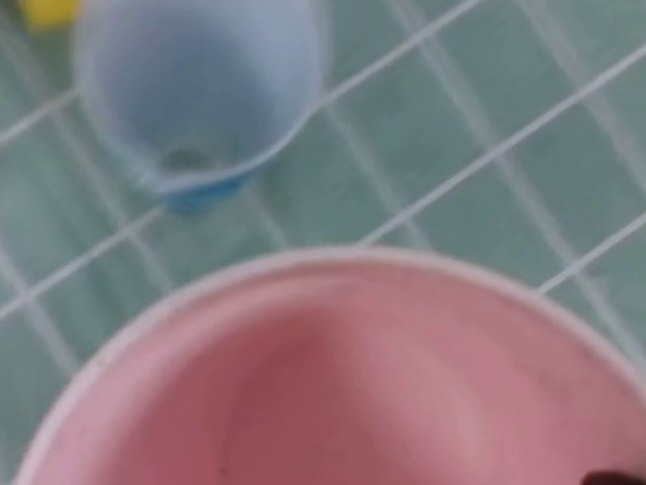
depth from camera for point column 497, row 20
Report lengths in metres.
0.383 metres.
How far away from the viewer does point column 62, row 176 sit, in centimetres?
34.0 centimetres.
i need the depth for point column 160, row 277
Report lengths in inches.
13.4 inches.
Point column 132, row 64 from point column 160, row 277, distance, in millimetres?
101 millimetres.
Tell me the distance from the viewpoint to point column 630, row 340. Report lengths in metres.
0.372 metres.
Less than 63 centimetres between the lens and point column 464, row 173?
Yes.
